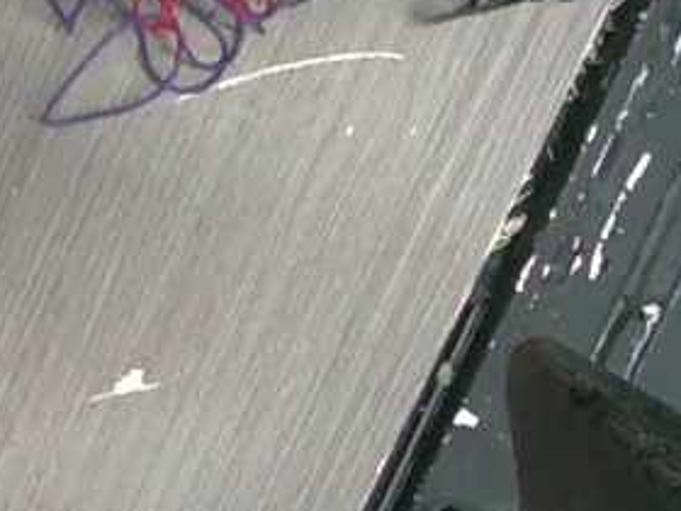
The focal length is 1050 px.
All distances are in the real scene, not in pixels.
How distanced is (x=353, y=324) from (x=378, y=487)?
0.209ft

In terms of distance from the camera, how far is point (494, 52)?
1.222 feet

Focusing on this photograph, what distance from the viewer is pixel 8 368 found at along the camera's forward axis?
0.34m

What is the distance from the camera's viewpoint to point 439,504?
1.317ft

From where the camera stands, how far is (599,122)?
15.36 inches

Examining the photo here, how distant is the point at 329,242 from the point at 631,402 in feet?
0.84

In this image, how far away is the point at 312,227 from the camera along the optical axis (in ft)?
1.20

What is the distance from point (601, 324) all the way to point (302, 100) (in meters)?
0.14

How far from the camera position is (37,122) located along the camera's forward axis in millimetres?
328

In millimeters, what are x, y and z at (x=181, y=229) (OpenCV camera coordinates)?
(-54, -9, 350)

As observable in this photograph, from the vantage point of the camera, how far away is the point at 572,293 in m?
0.40

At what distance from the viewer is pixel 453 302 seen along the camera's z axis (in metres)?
0.39

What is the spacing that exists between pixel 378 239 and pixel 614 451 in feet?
0.87

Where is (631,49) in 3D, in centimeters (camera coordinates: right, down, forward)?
(10.4, -7.4, 38.8)

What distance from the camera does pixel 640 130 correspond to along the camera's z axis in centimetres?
39.5

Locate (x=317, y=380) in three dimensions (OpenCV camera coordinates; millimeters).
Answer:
(-9, 44, 377)
